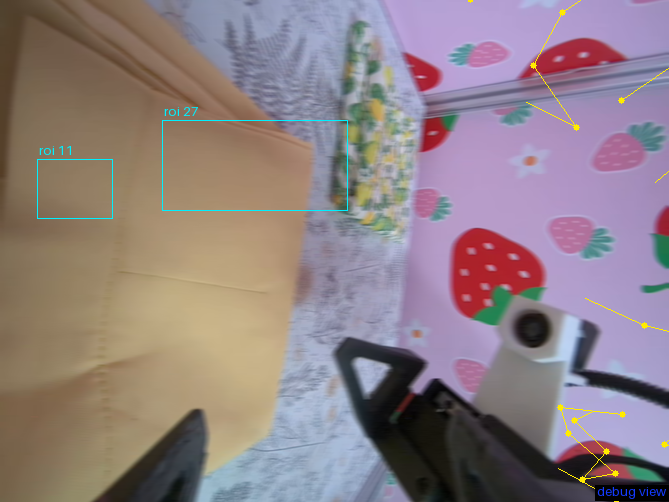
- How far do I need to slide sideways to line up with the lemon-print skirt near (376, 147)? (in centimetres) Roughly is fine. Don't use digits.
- five centimetres right
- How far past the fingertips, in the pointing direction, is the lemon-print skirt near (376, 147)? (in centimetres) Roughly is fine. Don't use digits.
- twenty-six centimetres
